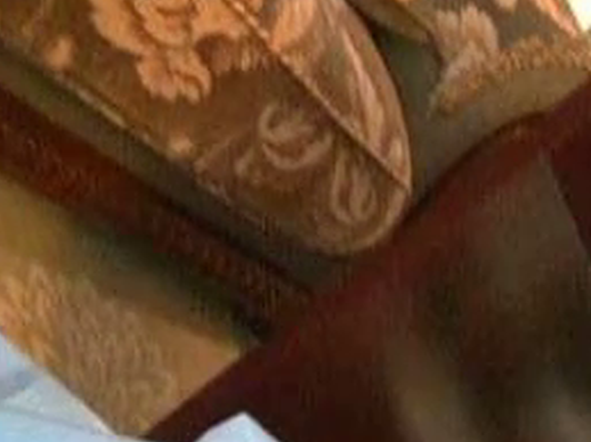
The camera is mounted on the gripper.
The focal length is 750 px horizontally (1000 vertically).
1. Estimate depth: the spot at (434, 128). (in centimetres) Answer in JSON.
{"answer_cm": 126.8}
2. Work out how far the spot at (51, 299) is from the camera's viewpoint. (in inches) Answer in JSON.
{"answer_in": 41.2}
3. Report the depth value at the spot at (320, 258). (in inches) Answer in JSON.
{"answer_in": 47.9}
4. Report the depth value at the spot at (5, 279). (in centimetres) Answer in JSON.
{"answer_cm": 99.2}
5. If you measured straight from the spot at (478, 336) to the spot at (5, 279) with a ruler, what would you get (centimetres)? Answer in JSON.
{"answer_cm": 62.2}
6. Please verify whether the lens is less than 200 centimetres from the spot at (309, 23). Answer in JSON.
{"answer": true}
